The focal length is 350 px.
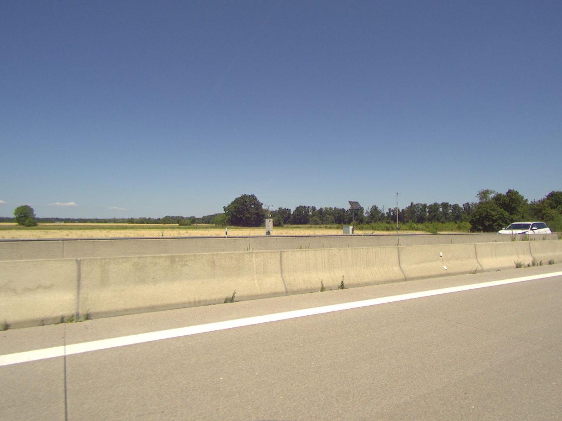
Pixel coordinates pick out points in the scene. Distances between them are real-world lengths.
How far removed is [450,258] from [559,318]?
15.2ft

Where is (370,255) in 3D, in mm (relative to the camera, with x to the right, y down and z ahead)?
(2121, 1018, 8256)

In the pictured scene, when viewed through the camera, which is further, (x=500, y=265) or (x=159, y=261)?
(x=500, y=265)

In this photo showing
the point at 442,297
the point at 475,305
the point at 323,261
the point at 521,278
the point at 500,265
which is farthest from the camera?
the point at 500,265

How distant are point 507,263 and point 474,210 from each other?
64.2 metres

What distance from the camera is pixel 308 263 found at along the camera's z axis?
7237mm

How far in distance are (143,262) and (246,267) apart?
185cm

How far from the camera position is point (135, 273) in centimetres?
535

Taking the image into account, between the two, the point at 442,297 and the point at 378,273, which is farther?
the point at 378,273

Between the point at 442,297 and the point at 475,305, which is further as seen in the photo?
the point at 442,297

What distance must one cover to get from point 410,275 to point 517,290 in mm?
2167

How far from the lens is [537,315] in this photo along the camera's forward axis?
5.52 m

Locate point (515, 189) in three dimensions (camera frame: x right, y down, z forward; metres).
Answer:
(44.74, -3.85, 67.56)

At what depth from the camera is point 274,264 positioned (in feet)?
22.2

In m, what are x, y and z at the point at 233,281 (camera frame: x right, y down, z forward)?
(-0.86, 1.23, 6.24)

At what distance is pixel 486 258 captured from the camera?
10.9 meters

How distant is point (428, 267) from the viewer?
9.30m

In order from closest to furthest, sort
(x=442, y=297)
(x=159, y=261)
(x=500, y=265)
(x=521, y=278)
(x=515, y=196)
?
1. (x=159, y=261)
2. (x=442, y=297)
3. (x=521, y=278)
4. (x=500, y=265)
5. (x=515, y=196)

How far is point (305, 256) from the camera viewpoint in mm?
7212

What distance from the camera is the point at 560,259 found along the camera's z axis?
13211 mm

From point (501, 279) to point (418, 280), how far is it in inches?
89.5

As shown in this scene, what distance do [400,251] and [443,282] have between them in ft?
4.01

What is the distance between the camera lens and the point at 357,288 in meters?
7.10
